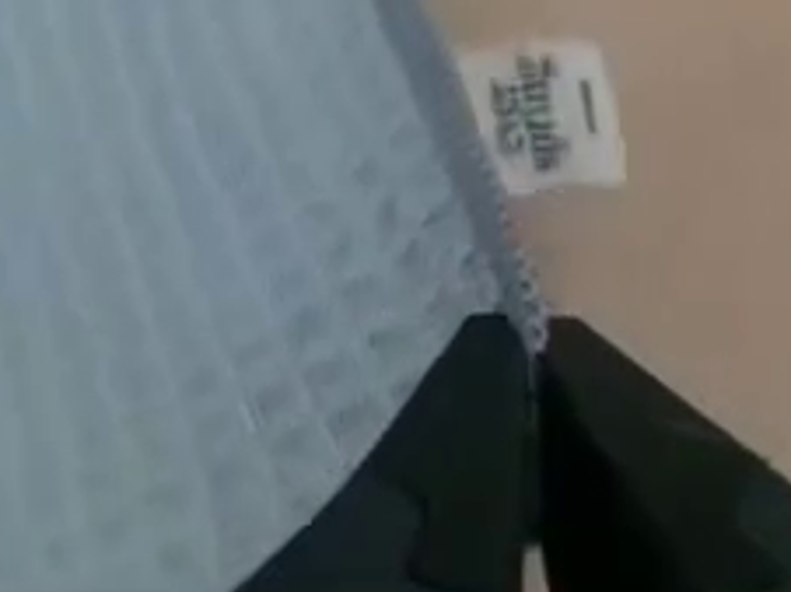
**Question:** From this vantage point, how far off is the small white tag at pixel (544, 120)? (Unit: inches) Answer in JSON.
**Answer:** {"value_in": 6.8}

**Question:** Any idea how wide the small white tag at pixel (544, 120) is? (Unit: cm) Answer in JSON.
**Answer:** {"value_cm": 2.1}

